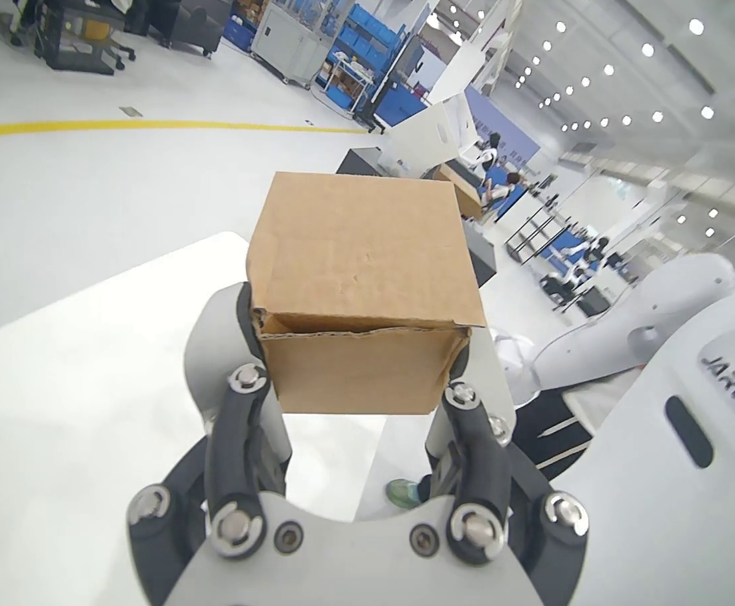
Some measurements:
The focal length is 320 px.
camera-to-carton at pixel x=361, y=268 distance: 11 centimeters
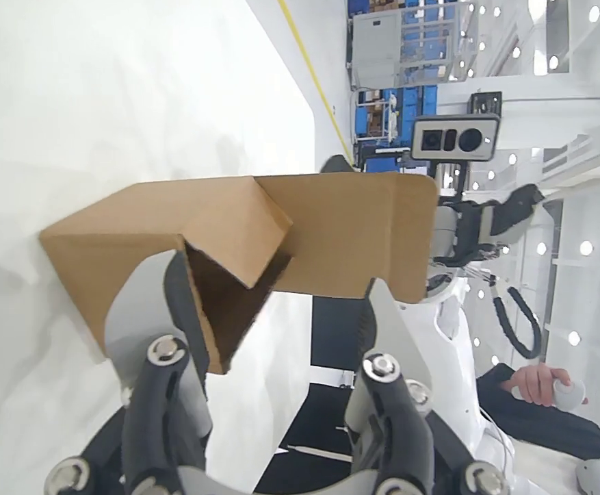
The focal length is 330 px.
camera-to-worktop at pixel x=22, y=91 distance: 14 centimeters
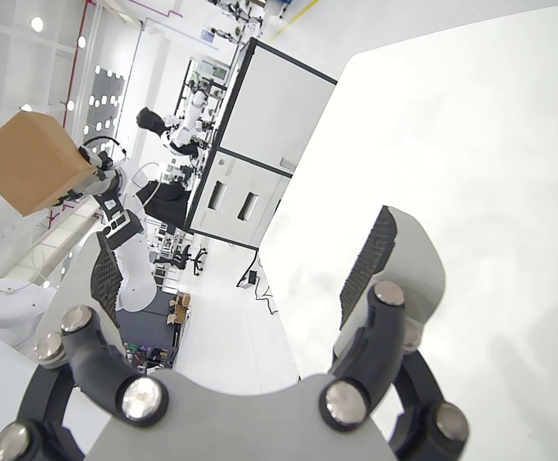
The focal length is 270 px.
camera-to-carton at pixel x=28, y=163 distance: 24 centimeters
